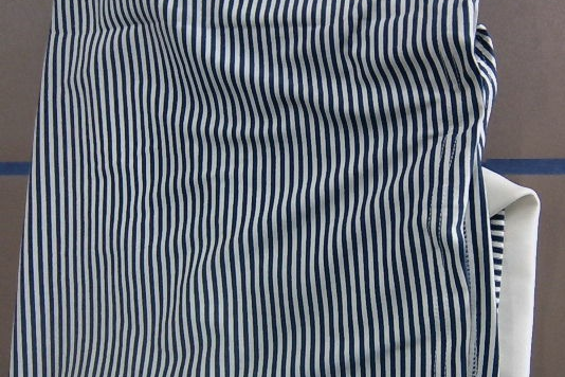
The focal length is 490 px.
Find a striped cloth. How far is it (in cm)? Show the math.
Location: (257, 297)
Edges: (22, 237), (491, 237)
Size in the image = 491 - 22 = 469 px
Physical size ≈ 31.8 cm
Distance from the camera = focal length · physical size / size in the image = 490 · 31.8 / 469 = 33.2 cm
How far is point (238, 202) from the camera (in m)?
0.319
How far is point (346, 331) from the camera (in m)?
0.303
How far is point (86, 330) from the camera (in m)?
0.335
